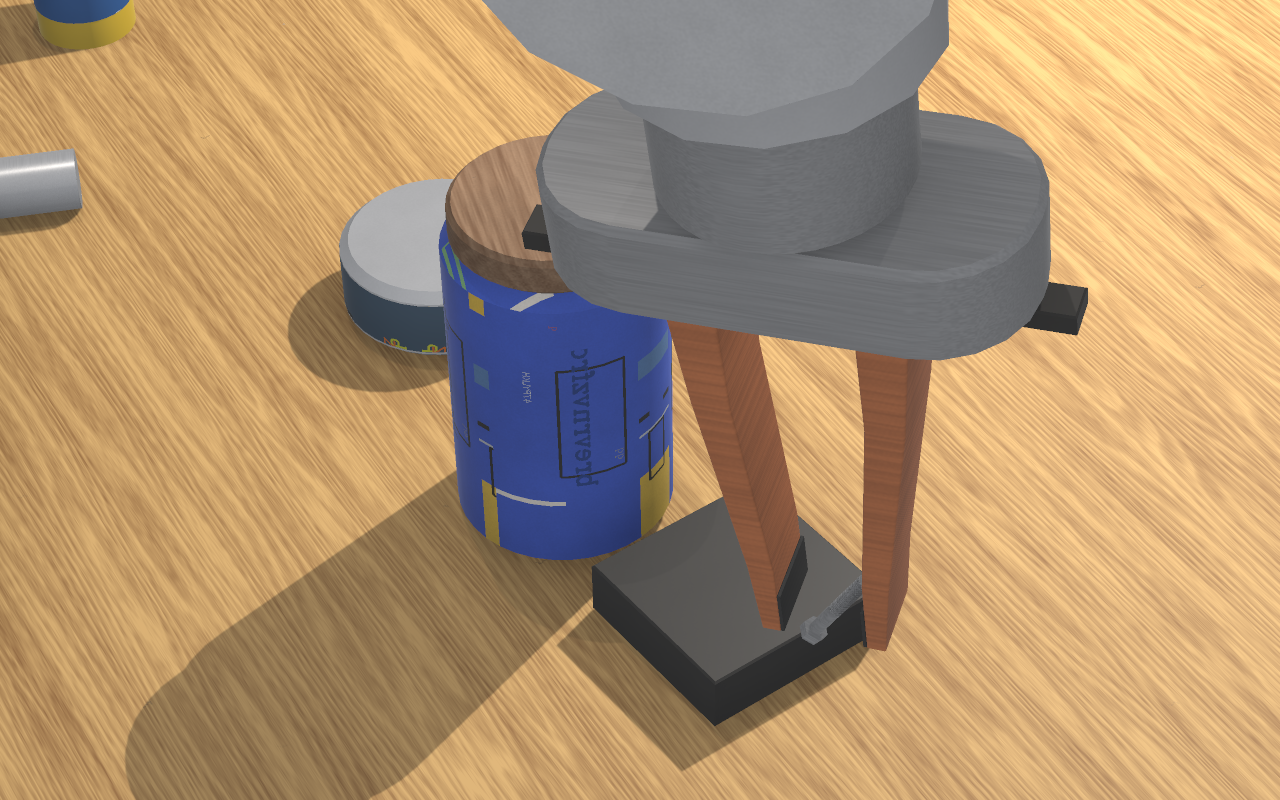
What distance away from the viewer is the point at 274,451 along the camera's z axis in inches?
45.07

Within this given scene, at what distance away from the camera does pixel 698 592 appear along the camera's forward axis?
1048mm

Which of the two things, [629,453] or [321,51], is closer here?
[629,453]

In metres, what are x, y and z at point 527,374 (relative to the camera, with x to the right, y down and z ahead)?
(-0.041, -0.009, 1.025)

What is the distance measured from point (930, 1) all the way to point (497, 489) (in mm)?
585

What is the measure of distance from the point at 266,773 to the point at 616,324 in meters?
0.21

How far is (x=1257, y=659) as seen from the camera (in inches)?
41.39

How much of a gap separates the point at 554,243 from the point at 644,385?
1.356 feet

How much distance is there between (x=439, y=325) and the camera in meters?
1.17

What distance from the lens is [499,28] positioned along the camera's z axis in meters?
1.37

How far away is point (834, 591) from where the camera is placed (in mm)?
1048

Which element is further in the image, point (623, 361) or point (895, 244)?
point (623, 361)

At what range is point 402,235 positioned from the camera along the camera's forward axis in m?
1.19

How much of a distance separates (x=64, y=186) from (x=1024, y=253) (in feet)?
2.41

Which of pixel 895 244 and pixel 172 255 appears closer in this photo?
pixel 895 244

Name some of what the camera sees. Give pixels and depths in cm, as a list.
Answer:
- jar (546, 381): 102.6 cm

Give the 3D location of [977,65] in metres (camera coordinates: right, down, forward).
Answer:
(0.161, -0.160, 1.340)

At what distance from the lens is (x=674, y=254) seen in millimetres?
613
